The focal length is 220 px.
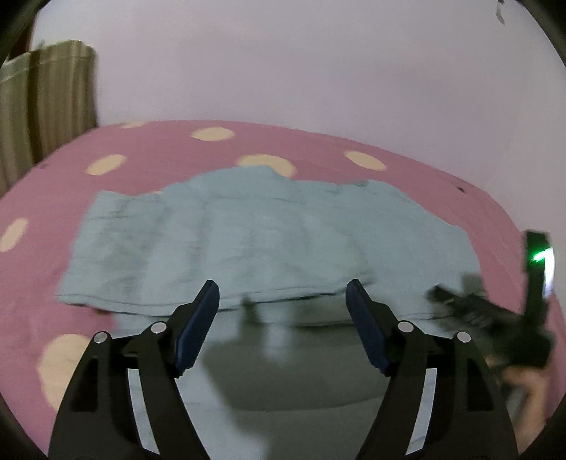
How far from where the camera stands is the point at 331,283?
9.09 inches

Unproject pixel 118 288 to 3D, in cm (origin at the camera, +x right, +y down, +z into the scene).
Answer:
(-16.6, 5.9, 16.6)

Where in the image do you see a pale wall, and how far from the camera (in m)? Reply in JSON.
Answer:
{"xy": [300, 63], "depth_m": 0.530}

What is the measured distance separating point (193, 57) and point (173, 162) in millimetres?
454

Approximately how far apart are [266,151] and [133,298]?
1.401 ft

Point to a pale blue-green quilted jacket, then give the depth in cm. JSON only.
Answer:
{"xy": [254, 241], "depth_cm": 26.0}

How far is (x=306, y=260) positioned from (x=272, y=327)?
0.310ft

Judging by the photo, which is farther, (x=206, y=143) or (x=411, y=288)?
(x=206, y=143)

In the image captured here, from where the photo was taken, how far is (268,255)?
247 millimetres

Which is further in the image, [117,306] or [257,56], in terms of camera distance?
[257,56]

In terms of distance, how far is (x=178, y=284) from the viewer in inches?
7.60

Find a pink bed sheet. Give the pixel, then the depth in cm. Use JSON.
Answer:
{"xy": [318, 149], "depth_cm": 55.4}

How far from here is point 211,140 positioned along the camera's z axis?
1.684ft

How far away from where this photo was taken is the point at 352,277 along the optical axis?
243mm

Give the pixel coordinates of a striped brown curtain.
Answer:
(46, 102)

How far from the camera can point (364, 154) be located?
1.932 ft

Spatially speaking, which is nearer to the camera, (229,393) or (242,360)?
(229,393)

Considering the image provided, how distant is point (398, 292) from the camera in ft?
0.767

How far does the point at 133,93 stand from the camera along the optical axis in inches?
22.76

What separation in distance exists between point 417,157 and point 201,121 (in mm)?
780

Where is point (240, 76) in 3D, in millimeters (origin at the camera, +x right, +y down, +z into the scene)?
(-143, -488, 565)

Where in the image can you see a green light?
(538, 255)
